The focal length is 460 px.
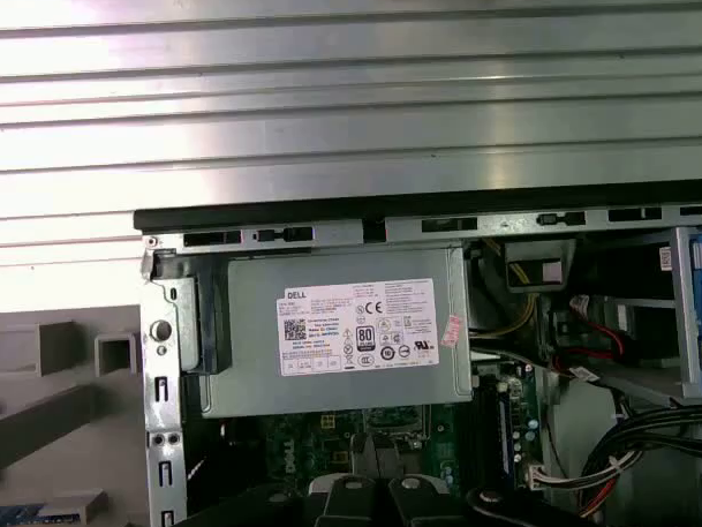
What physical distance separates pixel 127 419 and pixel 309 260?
0.250 metres

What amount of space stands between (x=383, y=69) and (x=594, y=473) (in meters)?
0.355

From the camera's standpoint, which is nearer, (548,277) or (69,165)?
(548,277)

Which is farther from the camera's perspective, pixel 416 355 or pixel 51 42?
pixel 51 42

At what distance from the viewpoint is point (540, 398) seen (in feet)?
1.220

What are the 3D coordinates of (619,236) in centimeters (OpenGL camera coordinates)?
(16.4, 1.6, -27.7)

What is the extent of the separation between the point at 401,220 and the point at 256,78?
9.65 inches

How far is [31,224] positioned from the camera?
0.378 meters

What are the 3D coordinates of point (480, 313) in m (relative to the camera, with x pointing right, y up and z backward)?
(0.107, -0.041, -0.378)

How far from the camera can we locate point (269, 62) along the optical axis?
392mm

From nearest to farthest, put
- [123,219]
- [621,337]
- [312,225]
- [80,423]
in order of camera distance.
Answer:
[312,225], [621,337], [80,423], [123,219]

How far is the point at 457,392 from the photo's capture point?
22.4cm

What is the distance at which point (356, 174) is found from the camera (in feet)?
1.275

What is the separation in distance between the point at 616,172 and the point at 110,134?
436 millimetres

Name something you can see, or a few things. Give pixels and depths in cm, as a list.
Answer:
- power supply (336,337): 22.3 cm

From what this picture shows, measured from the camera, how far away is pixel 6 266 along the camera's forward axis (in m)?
0.376

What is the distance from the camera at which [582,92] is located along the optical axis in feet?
1.311

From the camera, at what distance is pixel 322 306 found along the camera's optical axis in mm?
223
